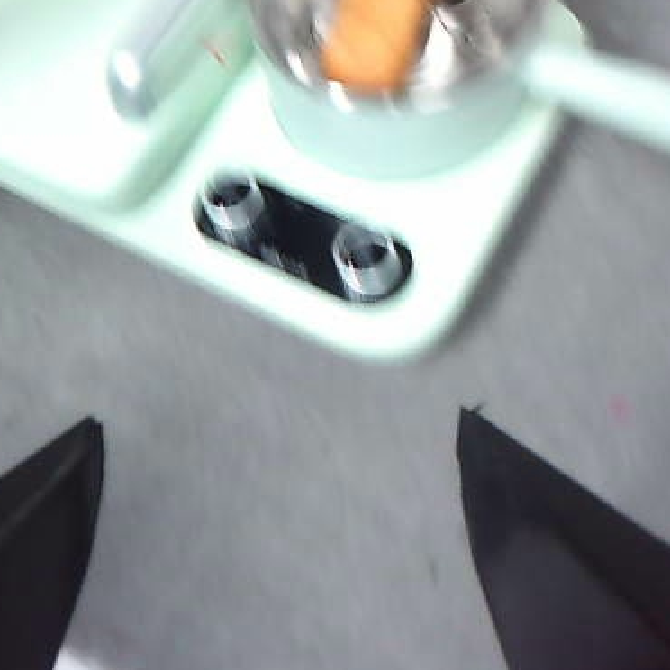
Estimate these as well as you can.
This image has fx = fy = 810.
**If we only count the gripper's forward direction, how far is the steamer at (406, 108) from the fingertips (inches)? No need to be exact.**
Approx. 11 inches.

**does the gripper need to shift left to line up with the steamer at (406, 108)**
No

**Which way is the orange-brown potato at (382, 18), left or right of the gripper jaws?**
Right, no doubt.

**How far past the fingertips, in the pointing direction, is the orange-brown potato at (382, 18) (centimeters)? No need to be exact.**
Around 32 centimeters to go.

